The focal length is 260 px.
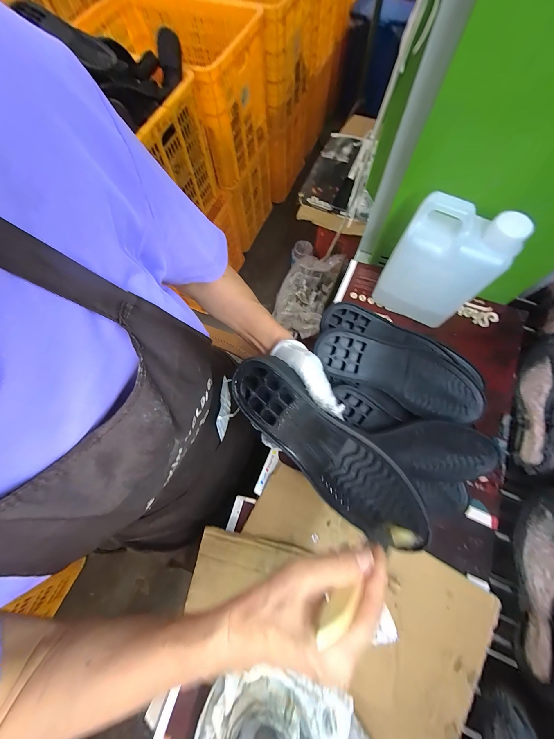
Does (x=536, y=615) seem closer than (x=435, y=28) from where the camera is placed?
No

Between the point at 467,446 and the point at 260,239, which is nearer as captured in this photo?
the point at 467,446

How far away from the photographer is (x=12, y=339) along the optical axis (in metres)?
0.14

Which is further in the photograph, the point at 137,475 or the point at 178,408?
the point at 178,408

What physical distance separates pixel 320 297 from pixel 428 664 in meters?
1.15

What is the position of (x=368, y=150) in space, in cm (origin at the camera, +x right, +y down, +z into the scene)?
(42.7, -101.8, 120.8)

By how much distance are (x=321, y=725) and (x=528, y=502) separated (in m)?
0.39

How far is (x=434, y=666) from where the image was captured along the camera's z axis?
0.988 ft

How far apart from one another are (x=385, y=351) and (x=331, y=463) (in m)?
0.18

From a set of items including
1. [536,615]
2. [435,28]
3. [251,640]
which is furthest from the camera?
[536,615]

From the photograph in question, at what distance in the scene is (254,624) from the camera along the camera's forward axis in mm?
183

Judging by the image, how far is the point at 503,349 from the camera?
1.490 feet

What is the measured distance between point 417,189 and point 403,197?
2.4 centimetres

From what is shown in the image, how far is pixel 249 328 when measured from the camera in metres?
0.34

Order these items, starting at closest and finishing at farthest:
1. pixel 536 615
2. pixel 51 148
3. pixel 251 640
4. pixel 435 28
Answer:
pixel 51 148 < pixel 251 640 < pixel 435 28 < pixel 536 615

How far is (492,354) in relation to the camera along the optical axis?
1.487ft

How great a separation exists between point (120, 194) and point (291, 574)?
11.94 inches

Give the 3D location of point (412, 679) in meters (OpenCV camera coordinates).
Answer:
(0.155, 0.354, 0.297)

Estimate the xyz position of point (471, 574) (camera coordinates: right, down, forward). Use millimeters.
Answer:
(259, 272, 345)

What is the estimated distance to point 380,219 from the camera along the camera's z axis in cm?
49.4

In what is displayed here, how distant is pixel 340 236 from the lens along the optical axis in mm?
1090

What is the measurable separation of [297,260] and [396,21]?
1742mm

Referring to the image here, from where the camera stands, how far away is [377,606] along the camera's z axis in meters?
0.18
